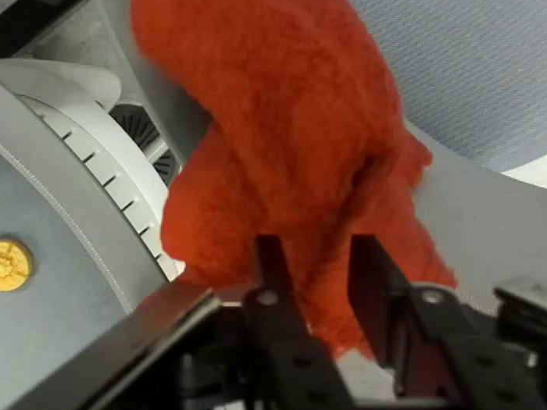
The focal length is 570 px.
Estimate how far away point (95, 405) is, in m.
0.092
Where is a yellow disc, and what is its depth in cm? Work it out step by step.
Location: (6, 256)
Endpoints: (4, 239), (4, 290)
Apparent span = 290 − 239 = 51 px
True span ≈ 7.2 cm
Depth = focal length × true span / apparent span = 570 × 7.2 / 51 = 80.5 cm
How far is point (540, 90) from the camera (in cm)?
60.9
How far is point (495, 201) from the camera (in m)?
0.436
